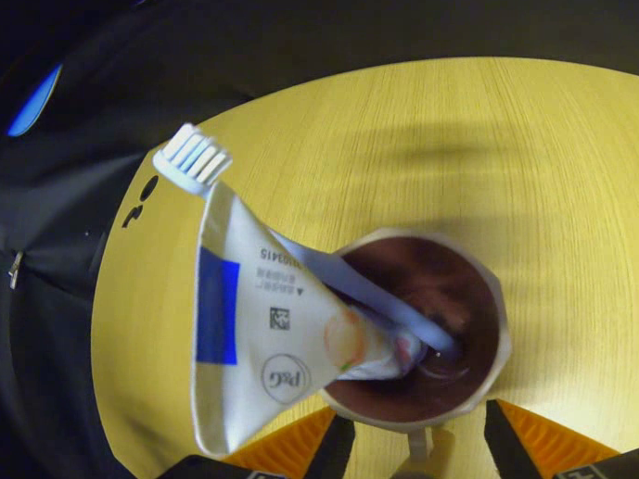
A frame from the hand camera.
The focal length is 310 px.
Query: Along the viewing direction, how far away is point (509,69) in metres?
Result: 0.230 metres
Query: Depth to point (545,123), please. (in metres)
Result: 0.188 metres
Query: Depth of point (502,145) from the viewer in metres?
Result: 0.199 metres
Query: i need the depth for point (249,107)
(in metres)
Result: 0.404 metres
